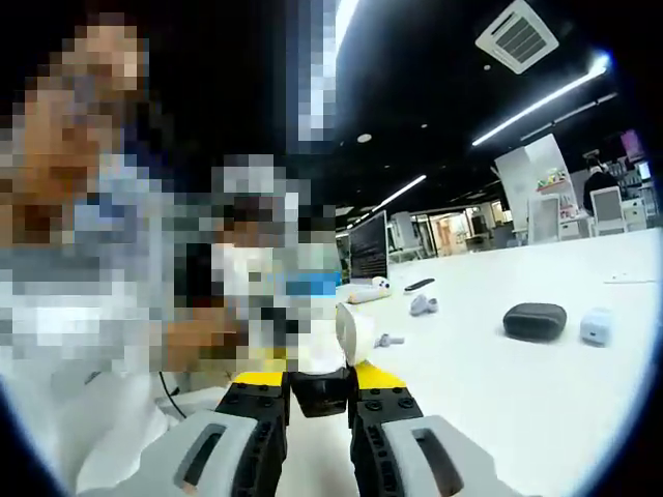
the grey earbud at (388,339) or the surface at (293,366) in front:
The surface at (293,366)
